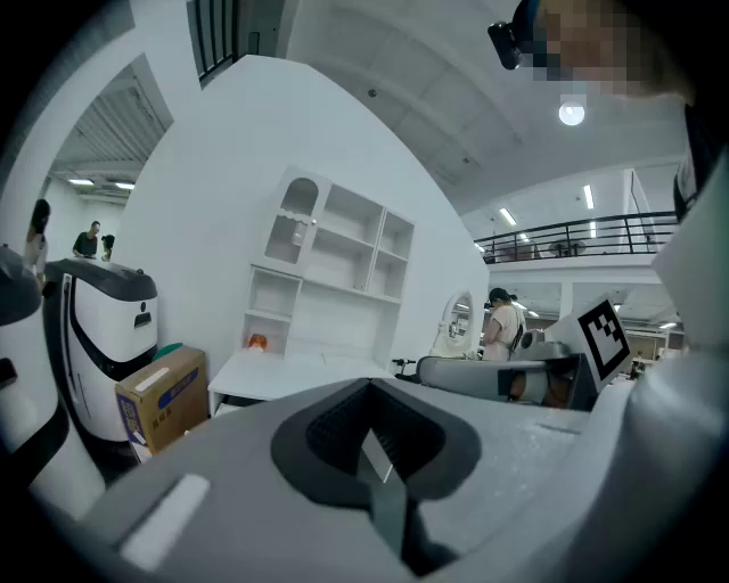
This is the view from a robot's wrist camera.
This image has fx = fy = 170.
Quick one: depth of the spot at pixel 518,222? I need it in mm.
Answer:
I'd say 4621 mm.
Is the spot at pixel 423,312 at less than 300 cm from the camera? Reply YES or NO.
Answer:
YES.
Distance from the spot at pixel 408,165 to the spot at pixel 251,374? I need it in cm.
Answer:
208 cm or so.
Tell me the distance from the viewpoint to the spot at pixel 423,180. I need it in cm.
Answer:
Looks like 156 cm.
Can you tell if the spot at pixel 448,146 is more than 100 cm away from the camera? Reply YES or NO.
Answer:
YES.
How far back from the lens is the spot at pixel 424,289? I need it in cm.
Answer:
It's 157 cm away.
